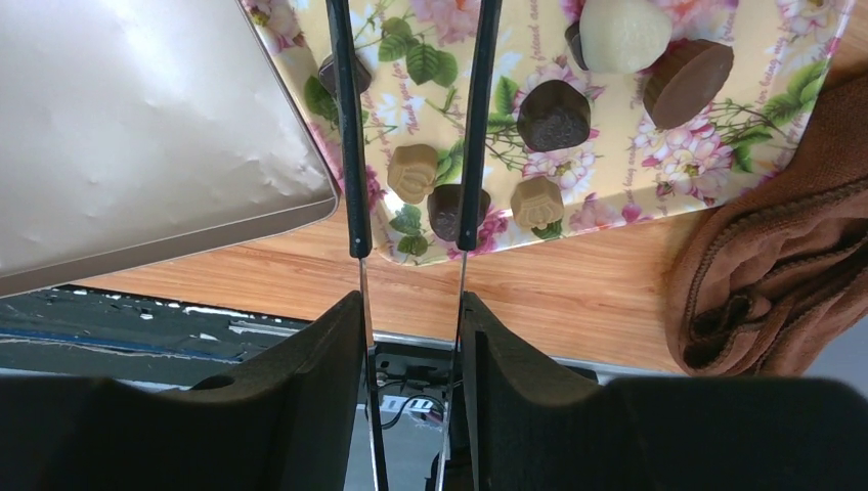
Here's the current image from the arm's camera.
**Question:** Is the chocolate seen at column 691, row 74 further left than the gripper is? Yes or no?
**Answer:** No

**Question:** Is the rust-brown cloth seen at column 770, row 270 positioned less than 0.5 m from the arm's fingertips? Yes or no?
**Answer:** Yes

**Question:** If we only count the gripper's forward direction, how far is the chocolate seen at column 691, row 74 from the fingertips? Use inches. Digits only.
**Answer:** 3.2

